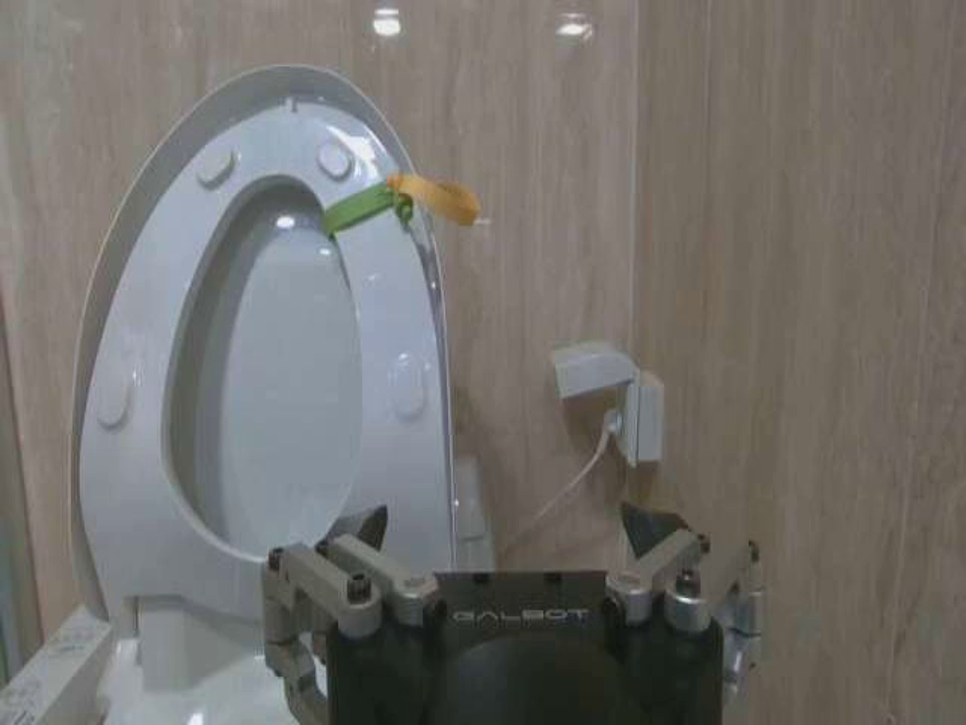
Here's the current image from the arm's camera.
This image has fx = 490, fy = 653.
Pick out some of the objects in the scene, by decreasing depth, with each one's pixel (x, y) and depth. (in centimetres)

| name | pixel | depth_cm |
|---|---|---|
| white electrical outlet box | [586, 367] | 72.4 |
| white toilet | [251, 379] | 56.4 |
| green and orange ribbon | [455, 203] | 49.8 |

